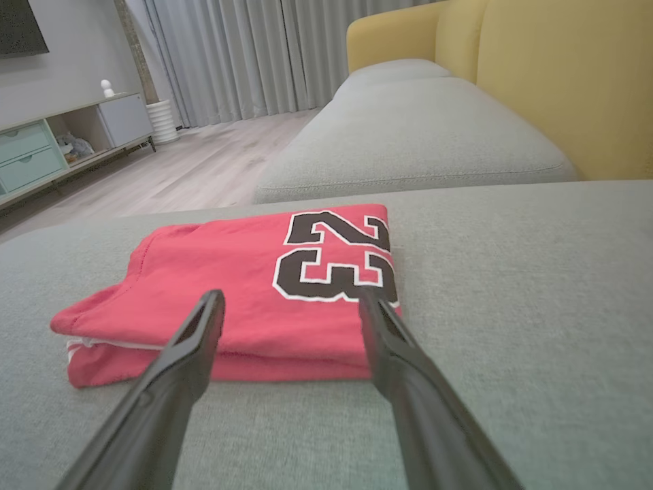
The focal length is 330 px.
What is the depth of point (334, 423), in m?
0.165
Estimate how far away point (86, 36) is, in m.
2.654
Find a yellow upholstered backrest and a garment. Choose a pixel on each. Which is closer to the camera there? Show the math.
Yellow upholstered backrest: at (602, 67), depth ≈ 49.5 cm
Garment: at (290, 263), depth ≈ 22.0 cm
Comparison: 22.0 < 49.5
Closer to the camera: garment
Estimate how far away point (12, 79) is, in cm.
211.9
